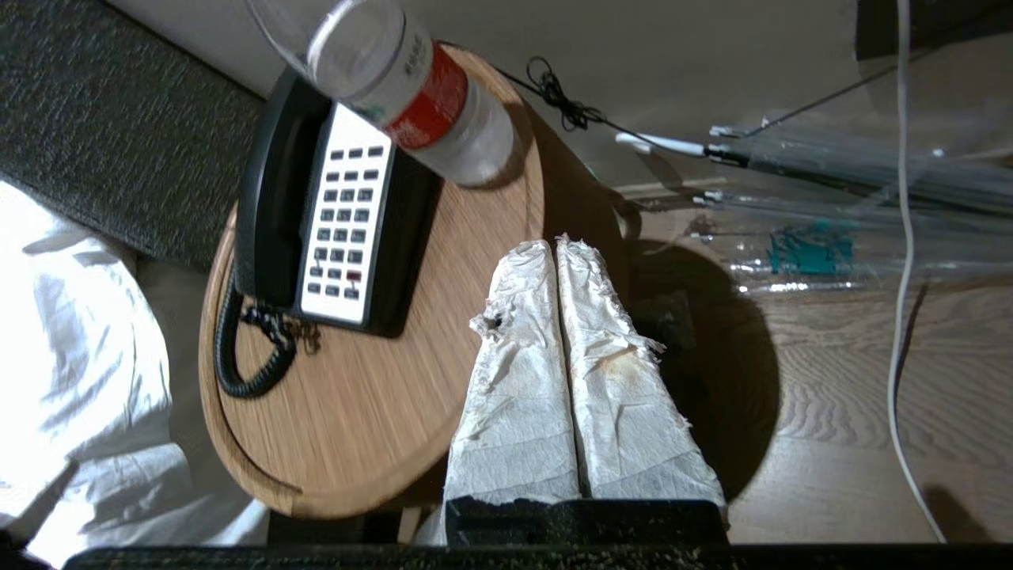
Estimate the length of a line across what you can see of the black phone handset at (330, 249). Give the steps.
True size ≈ 14.7 cm
Edges: (236, 226), (417, 271)
Apparent size = √((417 - 236)² + (271 - 226)²) = 187 px
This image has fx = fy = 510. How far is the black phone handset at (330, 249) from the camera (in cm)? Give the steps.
Distance = focal length × true size / apparent size = 510 × 14.7 / 187 = 40.1 cm
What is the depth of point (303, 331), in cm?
43.4
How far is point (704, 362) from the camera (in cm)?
81.8
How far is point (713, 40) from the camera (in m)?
0.518
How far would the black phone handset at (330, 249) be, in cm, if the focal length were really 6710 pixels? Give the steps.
Distance = focal length × true size / apparent size = 6710 × 14.7 / 187 = 527.5 cm
